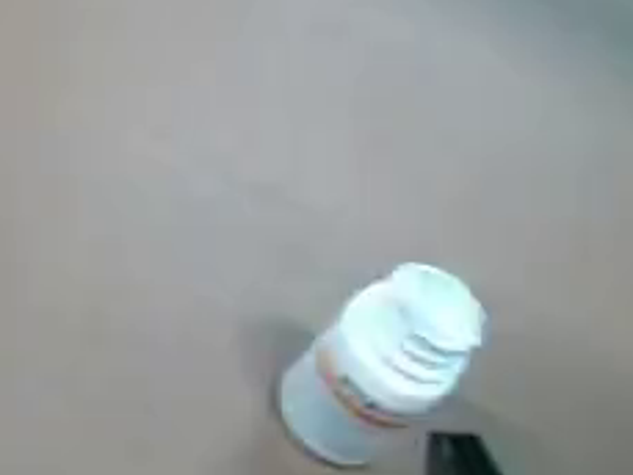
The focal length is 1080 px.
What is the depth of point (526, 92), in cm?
47.6
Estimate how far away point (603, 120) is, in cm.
48.7
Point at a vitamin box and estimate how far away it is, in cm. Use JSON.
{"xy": [385, 365], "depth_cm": 26.9}
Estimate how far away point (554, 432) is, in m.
0.335
